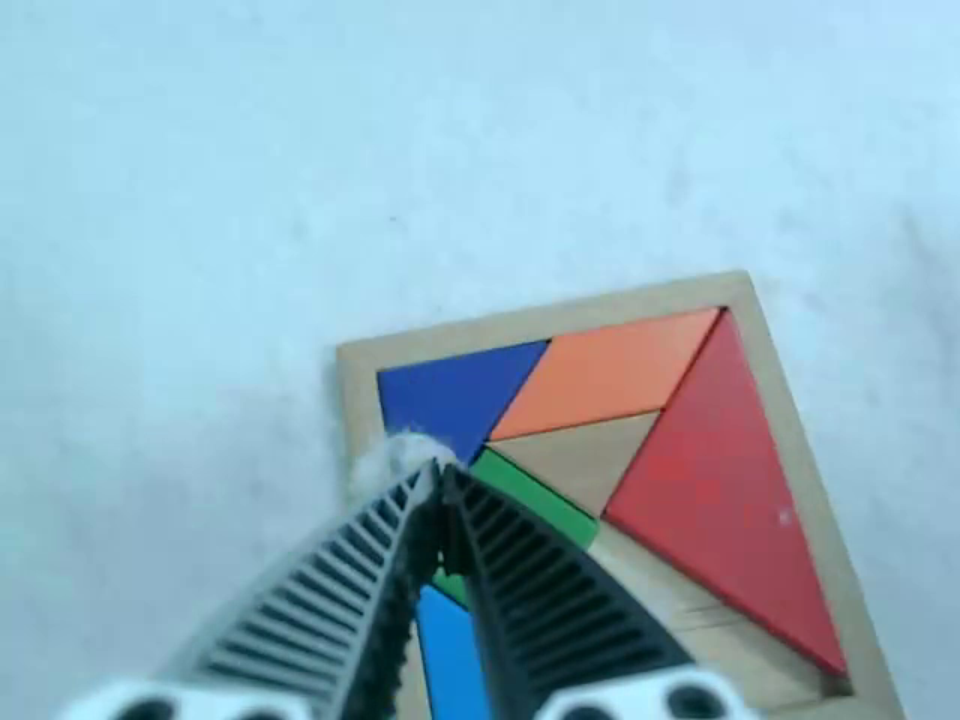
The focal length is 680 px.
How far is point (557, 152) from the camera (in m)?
0.19
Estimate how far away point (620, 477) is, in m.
0.16
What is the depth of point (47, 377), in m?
0.17
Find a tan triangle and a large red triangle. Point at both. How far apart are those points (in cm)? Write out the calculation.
Tan triangle: at (578, 452), depth: about 16.4 cm
Large red triangle: at (719, 479), depth: about 16.3 cm
Gap in the image plane: about 3.4 cm
Depth gap = 16.4 - 16.3 = 0.1 cm
Total distance = sqrt(gap in the image plane^2 + depth gap^2) = sqrt(3.4^2 + 0.1^2) = 3.4 cm
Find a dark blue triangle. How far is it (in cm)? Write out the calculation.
Pixel: (449, 396)
Edge pixels: (460, 356), (478, 453)
Size in pixels = sqrt((478 - 460)^2 + (453 - 356)^2) = 99 px
Actual size: about 2.4 cm
Depth = focal length * actual size / size in pixels = 680 * 2.4 / 99 = 16.5 cm
